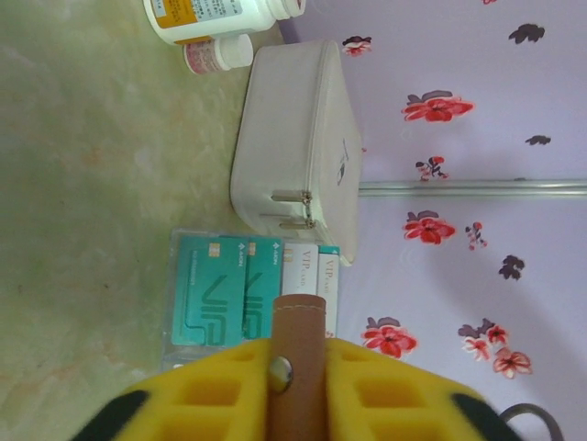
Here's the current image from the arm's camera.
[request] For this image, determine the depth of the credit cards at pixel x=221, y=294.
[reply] 287 mm
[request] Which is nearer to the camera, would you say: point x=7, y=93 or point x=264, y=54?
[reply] point x=7, y=93
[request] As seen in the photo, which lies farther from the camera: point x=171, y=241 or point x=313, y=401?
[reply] point x=171, y=241
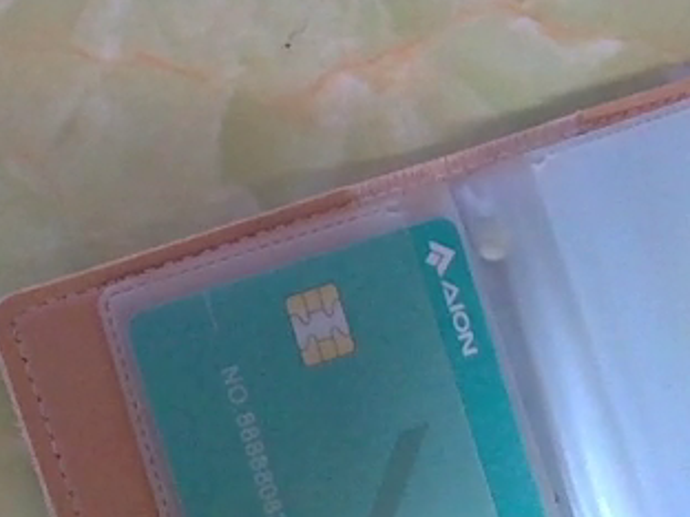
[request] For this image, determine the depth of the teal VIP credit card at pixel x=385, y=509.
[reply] 133 mm
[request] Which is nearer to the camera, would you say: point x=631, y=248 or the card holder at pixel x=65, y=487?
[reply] the card holder at pixel x=65, y=487
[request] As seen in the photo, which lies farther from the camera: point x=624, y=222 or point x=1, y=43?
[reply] point x=624, y=222
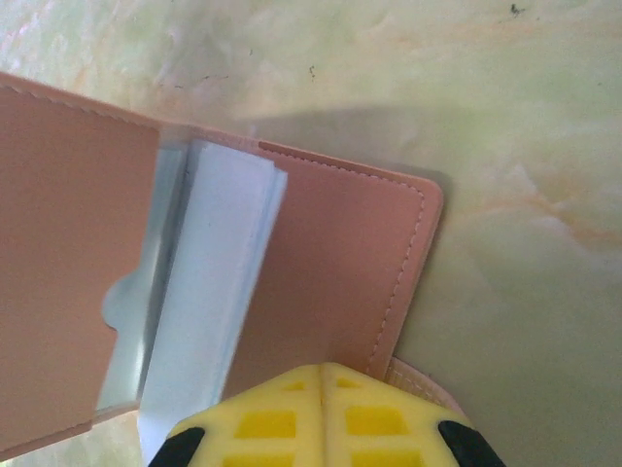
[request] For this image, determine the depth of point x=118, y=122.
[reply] 89 mm
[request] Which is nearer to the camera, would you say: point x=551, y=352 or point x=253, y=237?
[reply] point x=551, y=352
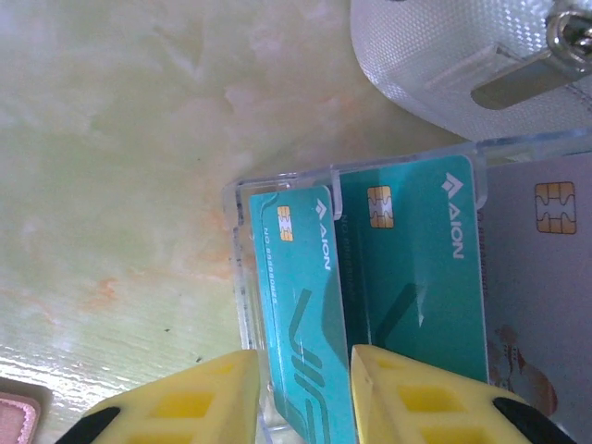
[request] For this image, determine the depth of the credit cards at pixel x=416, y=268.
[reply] 89 mm
